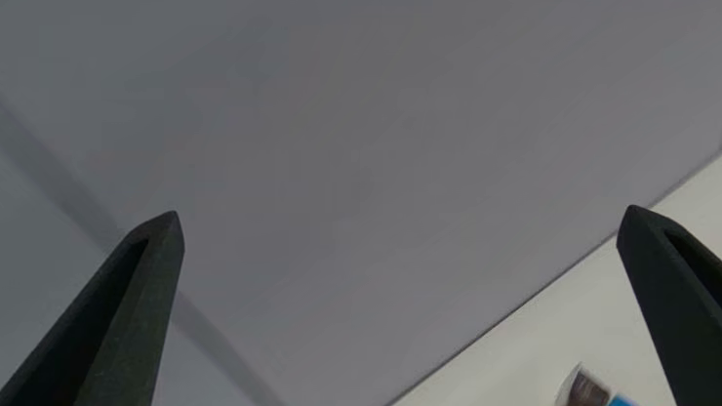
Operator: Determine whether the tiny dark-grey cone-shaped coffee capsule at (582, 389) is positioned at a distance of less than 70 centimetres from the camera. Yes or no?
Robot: Yes
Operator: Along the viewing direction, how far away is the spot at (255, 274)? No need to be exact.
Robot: Somewhere near 33 centimetres.
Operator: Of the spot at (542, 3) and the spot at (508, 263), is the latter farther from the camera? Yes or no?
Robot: Yes
